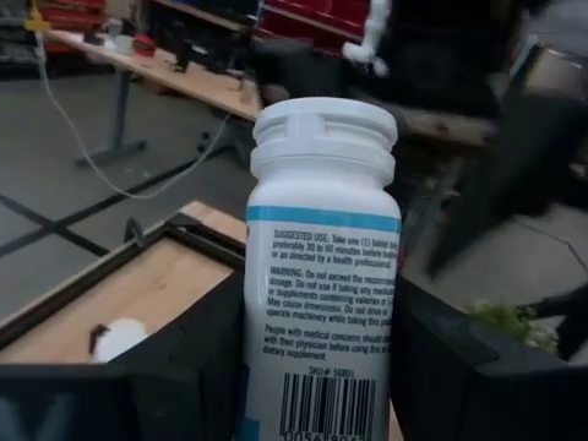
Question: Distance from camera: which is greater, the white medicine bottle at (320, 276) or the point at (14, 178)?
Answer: the point at (14, 178)

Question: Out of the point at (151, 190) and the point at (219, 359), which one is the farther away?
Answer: the point at (151, 190)

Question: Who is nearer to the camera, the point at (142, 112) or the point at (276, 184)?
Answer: the point at (276, 184)

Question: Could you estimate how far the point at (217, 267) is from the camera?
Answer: roughly 0.78 m

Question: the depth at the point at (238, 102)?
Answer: roughly 2.11 m

